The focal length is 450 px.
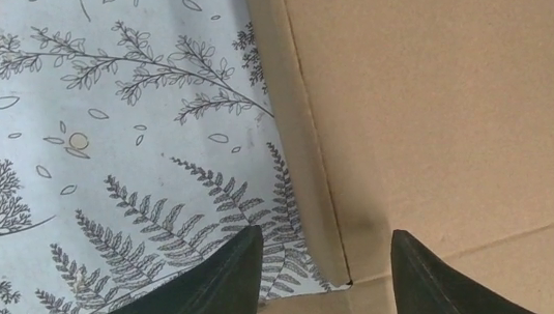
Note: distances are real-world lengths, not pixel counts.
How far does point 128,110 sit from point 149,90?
0.041ft

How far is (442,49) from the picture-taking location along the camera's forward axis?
0.154m

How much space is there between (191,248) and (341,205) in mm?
87

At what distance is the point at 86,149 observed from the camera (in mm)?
204

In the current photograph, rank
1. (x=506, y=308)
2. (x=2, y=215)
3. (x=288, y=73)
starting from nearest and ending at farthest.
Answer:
1. (x=506, y=308)
2. (x=288, y=73)
3. (x=2, y=215)

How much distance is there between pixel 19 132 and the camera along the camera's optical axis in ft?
0.661

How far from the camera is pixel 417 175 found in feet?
0.505

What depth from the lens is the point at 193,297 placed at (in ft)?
0.296

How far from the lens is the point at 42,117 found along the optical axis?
202 mm

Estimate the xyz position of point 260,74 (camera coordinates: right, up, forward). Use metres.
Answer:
(-0.007, 0.038, 0.210)

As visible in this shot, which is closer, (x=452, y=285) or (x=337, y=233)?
(x=452, y=285)

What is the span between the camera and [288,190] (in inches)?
8.35

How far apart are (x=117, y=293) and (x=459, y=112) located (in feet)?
0.542

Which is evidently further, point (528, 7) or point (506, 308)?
point (528, 7)

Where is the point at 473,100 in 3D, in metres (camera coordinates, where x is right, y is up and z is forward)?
(0.072, 0.021, 0.155)

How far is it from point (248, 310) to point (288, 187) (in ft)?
0.316

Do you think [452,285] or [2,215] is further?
[2,215]

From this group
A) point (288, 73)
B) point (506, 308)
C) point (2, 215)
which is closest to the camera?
point (506, 308)

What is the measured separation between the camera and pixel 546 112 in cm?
15.8

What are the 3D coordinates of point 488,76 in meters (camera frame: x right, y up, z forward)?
(0.077, 0.030, 0.155)

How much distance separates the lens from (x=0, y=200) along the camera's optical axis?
0.661 ft

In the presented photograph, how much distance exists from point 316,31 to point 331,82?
0.68 inches

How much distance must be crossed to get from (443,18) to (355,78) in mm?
39
